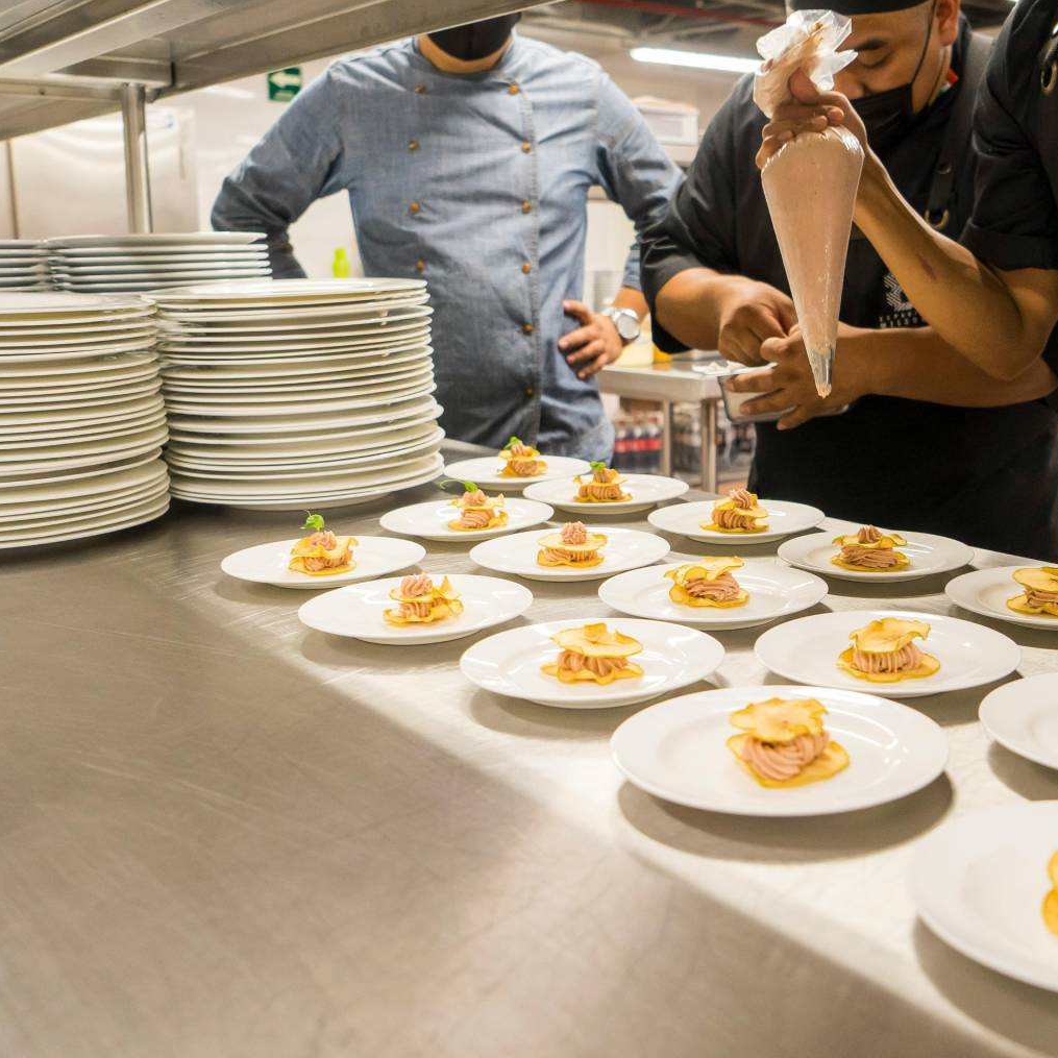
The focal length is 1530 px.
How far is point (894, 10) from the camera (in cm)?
219.1
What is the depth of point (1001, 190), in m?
1.947
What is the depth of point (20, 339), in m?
1.677
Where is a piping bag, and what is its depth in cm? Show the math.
Pixel: (811, 180)
Edges: (803, 13), (823, 393)
Span in the image = sqrt((823 - 803)^2 + (393 - 13)^2) = 381 px
True span: about 33.4 cm
Depth = focal length * true span / span in the image = 1530 * 33.4 / 381 = 134.1 cm
